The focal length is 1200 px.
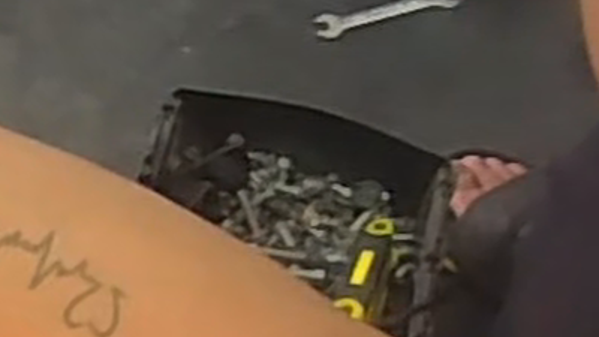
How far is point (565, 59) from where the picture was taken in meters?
1.164

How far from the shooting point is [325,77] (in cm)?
111.4

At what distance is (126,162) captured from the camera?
3.402ft

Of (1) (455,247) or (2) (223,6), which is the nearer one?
(1) (455,247)

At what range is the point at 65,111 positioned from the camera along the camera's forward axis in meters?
1.047

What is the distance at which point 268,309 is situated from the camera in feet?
1.203

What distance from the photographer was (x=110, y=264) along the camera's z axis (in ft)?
1.175

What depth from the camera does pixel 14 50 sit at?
42.10 inches

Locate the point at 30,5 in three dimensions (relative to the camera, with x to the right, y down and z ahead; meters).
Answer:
(-0.252, -0.154, 1.109)

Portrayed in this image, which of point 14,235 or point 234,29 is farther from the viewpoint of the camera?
point 234,29

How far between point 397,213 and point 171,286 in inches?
24.35

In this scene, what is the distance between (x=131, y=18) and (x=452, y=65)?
1.004 feet

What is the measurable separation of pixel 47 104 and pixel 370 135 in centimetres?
30.2

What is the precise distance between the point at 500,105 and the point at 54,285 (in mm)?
815

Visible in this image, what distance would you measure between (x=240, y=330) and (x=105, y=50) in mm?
770

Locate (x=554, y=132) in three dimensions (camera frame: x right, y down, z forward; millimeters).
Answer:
(224, -32, 1093)

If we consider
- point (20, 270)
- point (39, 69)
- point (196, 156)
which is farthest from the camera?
point (39, 69)

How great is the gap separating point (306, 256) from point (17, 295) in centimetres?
57.2

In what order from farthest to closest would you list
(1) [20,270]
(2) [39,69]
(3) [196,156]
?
(2) [39,69] > (3) [196,156] > (1) [20,270]

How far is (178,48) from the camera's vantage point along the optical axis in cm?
111.3

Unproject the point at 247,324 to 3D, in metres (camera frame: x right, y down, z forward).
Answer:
(-0.016, 0.047, 0.361)

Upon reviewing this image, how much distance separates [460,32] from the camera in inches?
46.27
